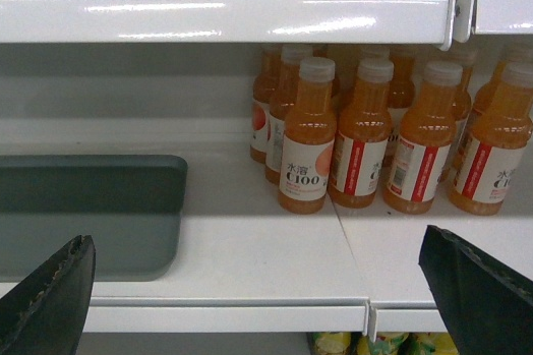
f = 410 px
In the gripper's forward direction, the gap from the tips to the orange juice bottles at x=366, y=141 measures 35.5 cm.
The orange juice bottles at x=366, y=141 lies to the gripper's right.
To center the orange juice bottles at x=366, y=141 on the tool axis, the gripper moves 15.9 cm right and 16.3 cm down.
